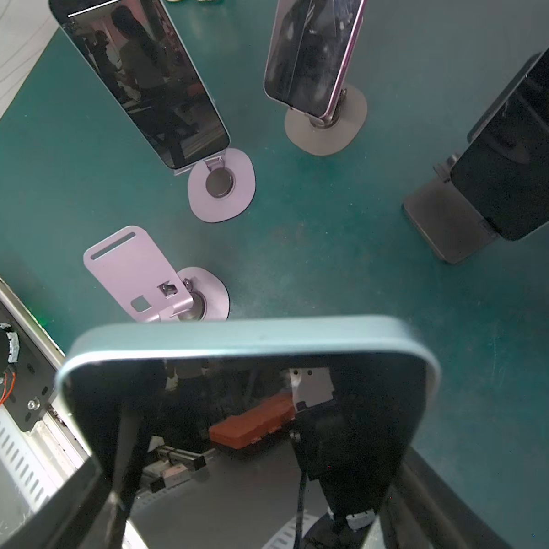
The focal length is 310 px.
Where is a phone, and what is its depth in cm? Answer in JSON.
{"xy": [124, 37], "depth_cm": 21.6}
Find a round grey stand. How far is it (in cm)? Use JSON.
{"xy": [322, 142], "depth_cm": 32.9}
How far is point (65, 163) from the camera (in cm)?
43.8
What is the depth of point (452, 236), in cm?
27.2
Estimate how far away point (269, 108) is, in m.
0.358
